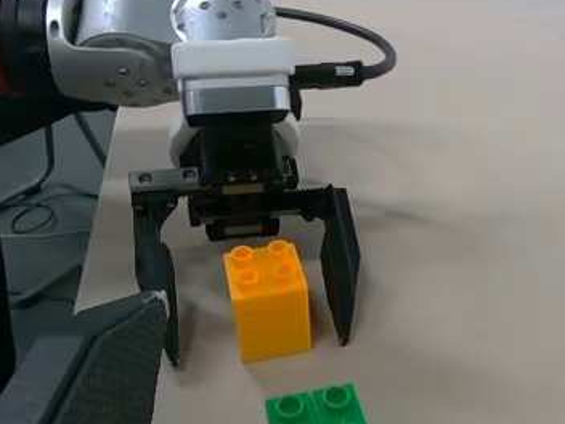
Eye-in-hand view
Question: Where along the depth axis is the yellow-orange cube at (265, 297), counting from the camera?
A. 0.52 m
B. 0.24 m
C. 0.75 m
D. 0.35 m
Answer: B

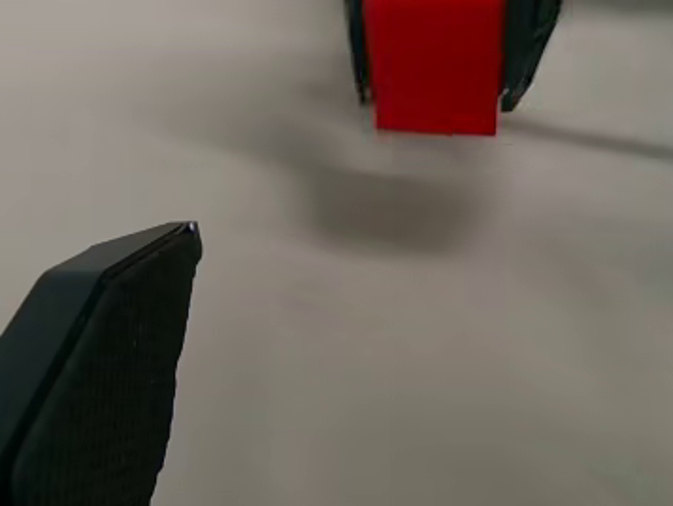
Question: Where along the depth axis is the red cube at (434, 33), counting from the camera?
A. 0.18 m
B. 0.10 m
Answer: A

